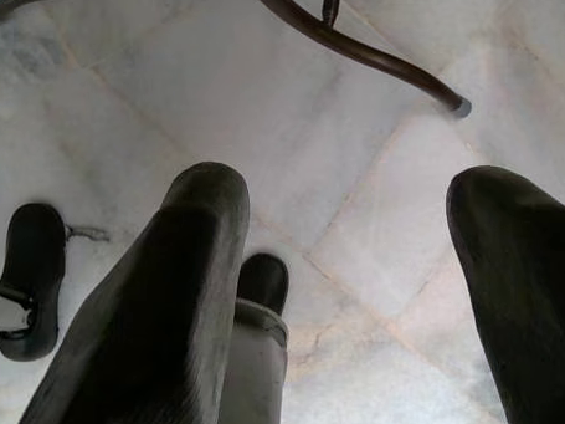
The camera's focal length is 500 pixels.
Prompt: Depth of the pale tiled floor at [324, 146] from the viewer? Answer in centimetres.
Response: Maybe 65.4 cm.

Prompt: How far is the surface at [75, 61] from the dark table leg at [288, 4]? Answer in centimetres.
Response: About 36.9 cm, straight-line.

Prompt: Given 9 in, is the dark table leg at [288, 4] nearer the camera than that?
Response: Nope

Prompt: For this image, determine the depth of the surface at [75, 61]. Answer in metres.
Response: The camera is 0.665 m from the surface at [75, 61].

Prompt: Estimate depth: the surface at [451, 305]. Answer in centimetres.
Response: Approximately 65.1 cm.

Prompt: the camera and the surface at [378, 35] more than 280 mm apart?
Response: Yep

